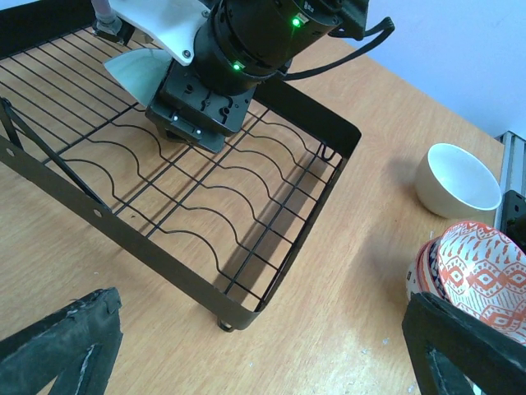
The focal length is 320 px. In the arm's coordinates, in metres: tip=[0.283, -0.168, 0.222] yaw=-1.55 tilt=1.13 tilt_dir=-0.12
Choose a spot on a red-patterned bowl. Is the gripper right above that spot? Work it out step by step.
Red-patterned bowl: pixel (481, 263)
Where the gripper would land: (190, 391)
Error right in the image ≈ 0.294 m
Error up in the image ≈ 0.126 m
Image right, in the arm's axes = (cos(yaw), sin(yaw)) = (cos(-1.55), sin(-1.55)) = (0.021, -1.000)
Image up, in the arm's axes = (-sin(yaw), cos(yaw)) = (1.000, 0.021)
Move = error right · image right + error up · image up = 0.294 · (0.021, -1.000) + 0.126 · (1.000, 0.021) = (0.132, -0.291) m
Target = tip + move = (0.283, -0.168) + (0.132, -0.291) = (0.415, -0.459) m
Length of the move = √(0.132² + (-0.291)²) = 0.320 m
Lined up (within 0.02 m)? 0.320 ≥ 0.02, so no
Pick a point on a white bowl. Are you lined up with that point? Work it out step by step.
White bowl: pixel (440, 189)
Where the gripper would land: (190, 391)
Error right in the image ≈ 0.283 m
Error up in the image ≈ 0.230 m
Image right, in the arm's axes = (cos(yaw), sin(yaw)) = (cos(-1.55), sin(-1.55)) = (0.021, -1.000)
Image up, in the arm's axes = (-sin(yaw), cos(yaw)) = (1.000, 0.021)
Move = error right · image right + error up · image up = 0.283 · (0.021, -1.000) + 0.230 · (1.000, 0.021) = (0.236, -0.278) m
Target = tip + move = (0.283, -0.168) + (0.236, -0.278) = (0.519, -0.446) m
Length of the move = √(0.236² + (-0.278)²) = 0.365 m
Lined up (within 0.02 m)? 0.365 ≥ 0.02, so no
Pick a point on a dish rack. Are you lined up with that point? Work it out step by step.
Dish rack: pixel (219, 222)
Where the gripper would land: (190, 391)
Error right in the image ≈ 0.009 m
Error up in the image ≈ 0.160 m
Image right, in the arm's axes = (cos(yaw), sin(yaw)) = (cos(-1.55), sin(-1.55)) = (0.021, -1.000)
Image up, in the arm's axes = (-sin(yaw), cos(yaw)) = (1.000, 0.021)
Move = error right · image right + error up · image up = 0.009 · (0.021, -1.000) + 0.160 · (1.000, 0.021) = (0.160, -0.006) m
Target = tip + move = (0.283, -0.168) + (0.160, -0.006) = (0.443, -0.174) m
Length of the move = √(0.160² + (-0.006)²) = 0.160 m
Lined up (within 0.02 m)? 0.160 ≥ 0.02, so no
